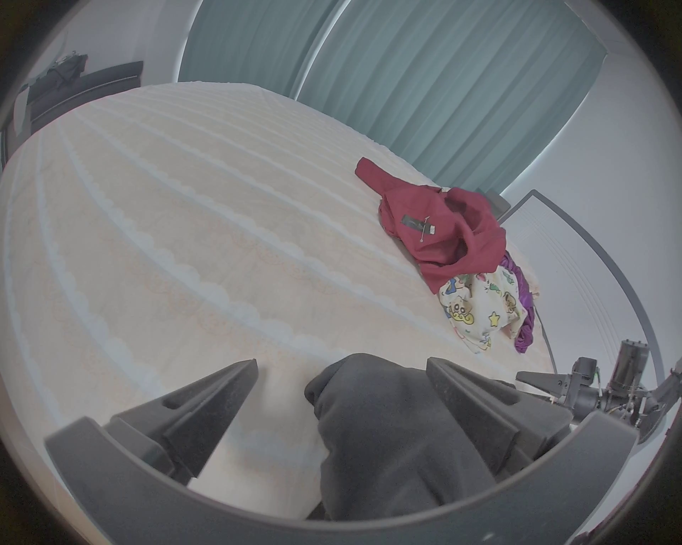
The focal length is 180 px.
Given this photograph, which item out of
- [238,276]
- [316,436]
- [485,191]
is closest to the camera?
[316,436]

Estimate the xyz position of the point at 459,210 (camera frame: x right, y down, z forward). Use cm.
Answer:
(23.2, -12.0, 31.0)

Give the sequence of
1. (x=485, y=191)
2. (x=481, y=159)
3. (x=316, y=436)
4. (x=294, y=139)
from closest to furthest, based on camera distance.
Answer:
(x=316, y=436)
(x=294, y=139)
(x=481, y=159)
(x=485, y=191)

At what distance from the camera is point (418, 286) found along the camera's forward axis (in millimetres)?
244

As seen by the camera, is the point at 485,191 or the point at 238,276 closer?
the point at 238,276

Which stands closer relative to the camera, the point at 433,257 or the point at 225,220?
the point at 225,220

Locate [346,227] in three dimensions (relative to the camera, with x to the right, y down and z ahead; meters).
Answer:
(0.008, -0.061, 0.245)

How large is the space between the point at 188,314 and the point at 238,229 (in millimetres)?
93

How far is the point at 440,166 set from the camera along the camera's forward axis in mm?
1193

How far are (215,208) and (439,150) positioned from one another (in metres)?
1.528

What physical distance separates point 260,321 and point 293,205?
15.4 centimetres

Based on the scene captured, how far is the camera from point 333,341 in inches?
5.73

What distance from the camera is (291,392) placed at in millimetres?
110

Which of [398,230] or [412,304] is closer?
[412,304]

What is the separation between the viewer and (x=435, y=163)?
1.185m

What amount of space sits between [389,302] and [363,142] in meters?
0.827

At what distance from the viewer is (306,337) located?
13.8 cm

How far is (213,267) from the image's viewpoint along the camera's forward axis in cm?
13.2

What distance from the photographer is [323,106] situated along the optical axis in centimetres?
108.8

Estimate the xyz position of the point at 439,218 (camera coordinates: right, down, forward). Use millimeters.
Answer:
(130, -70, 217)

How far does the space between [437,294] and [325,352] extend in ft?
0.656

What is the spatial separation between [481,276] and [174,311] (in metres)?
0.362

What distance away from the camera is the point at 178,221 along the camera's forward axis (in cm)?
13.5
